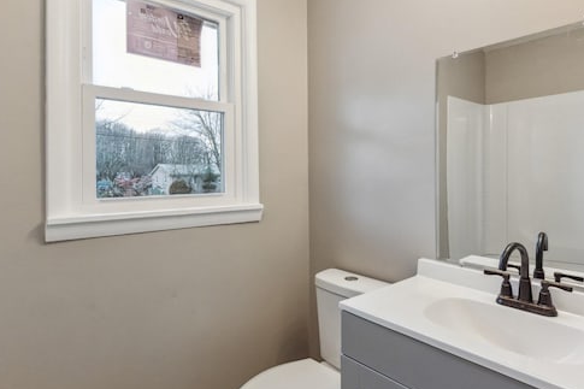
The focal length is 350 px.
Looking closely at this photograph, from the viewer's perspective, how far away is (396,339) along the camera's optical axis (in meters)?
0.96

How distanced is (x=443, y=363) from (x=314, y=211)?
3.55ft

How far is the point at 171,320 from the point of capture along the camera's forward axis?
1449 millimetres

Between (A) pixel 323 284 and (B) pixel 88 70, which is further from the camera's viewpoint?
(A) pixel 323 284

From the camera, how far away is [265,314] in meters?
1.73

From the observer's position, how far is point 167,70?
4.80 ft

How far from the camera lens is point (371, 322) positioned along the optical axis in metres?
1.03

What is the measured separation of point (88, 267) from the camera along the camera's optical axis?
1256 mm

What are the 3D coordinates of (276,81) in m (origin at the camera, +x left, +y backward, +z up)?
(0.08, -1.72, 0.57)

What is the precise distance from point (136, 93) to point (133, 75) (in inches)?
3.2

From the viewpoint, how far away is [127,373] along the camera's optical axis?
1.36 m

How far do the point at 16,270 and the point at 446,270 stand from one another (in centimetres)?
145

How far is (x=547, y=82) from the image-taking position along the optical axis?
1.08m

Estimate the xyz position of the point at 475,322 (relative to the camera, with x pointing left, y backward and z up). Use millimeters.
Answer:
(-582, -1116, -403)

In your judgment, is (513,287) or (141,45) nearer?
(513,287)

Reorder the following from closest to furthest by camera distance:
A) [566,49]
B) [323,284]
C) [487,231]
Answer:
[566,49] < [487,231] < [323,284]

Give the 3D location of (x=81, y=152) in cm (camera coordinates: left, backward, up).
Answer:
(75, -125, 15)

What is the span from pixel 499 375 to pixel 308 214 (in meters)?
1.22

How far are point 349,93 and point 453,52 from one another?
493 mm

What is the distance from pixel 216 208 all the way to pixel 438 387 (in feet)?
3.40

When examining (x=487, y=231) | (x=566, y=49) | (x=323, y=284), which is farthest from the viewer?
(x=323, y=284)

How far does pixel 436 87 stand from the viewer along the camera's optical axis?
132 cm

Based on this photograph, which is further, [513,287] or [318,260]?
[318,260]
